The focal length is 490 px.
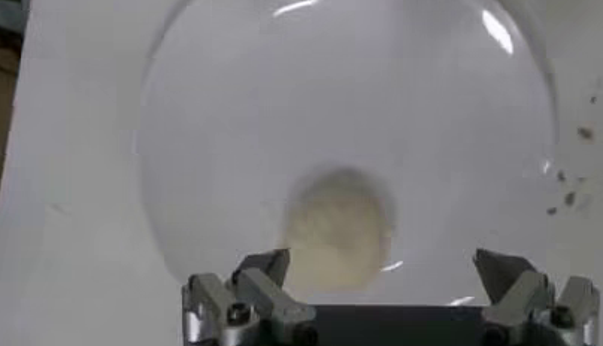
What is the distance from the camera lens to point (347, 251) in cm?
39.0

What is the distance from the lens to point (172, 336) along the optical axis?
40.5cm

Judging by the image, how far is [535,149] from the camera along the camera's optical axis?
0.372 metres

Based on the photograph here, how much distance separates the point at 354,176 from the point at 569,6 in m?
0.224

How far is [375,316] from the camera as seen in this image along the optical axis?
16.0 centimetres

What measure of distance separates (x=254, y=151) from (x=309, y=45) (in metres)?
0.091

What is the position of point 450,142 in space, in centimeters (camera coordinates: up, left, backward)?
(2.4, -11.9, -38.1)

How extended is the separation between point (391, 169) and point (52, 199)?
10.15 inches

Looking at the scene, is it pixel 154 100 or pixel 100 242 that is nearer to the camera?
pixel 154 100

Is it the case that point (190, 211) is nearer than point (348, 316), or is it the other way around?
point (348, 316)

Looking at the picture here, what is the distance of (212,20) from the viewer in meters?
0.354

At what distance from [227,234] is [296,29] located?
0.546 ft

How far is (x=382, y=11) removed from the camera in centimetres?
36.2

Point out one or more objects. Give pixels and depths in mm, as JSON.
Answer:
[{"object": "bun", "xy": [339, 230], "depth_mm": 389}]

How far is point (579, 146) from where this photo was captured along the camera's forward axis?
0.382 metres

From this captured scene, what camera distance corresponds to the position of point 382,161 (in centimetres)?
38.5

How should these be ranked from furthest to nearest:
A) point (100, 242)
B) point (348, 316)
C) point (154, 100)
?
point (100, 242) → point (154, 100) → point (348, 316)

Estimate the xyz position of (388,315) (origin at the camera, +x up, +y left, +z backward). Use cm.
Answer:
(-4.6, -2.9, -15.9)
